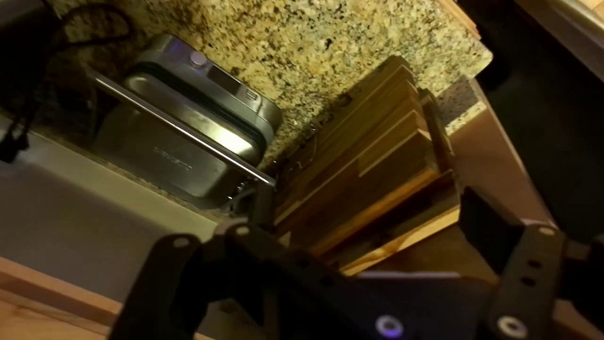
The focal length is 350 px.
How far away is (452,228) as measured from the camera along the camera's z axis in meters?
0.510

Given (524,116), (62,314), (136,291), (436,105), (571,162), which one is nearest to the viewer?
(136,291)

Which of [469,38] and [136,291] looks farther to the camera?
[469,38]

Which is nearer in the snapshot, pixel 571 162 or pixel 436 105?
pixel 571 162

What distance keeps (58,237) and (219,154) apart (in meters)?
0.353

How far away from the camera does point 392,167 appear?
43.6 centimetres

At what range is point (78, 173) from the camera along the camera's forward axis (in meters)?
0.723

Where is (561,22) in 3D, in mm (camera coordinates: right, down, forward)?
(449, -258, 606)

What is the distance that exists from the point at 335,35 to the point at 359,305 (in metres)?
0.601

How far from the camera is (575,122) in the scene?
1.575ft

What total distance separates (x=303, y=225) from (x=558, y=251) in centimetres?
45.5

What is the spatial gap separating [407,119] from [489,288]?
40.2cm

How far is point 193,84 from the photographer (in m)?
0.614

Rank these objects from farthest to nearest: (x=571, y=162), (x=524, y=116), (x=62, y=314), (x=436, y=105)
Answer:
(x=436, y=105), (x=524, y=116), (x=571, y=162), (x=62, y=314)

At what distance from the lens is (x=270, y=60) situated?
652 millimetres

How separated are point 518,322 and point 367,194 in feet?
1.260

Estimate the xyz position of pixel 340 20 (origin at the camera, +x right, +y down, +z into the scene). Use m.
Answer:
(0.062, -0.258, 0.594)

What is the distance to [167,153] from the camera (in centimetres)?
64.0

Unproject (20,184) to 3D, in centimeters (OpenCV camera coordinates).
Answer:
(-53.3, 2.7, 65.1)

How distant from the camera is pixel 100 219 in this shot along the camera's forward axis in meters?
0.699

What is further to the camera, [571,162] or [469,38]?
[469,38]

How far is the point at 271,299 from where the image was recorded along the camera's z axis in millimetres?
97

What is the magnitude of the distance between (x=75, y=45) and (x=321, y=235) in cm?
58.4
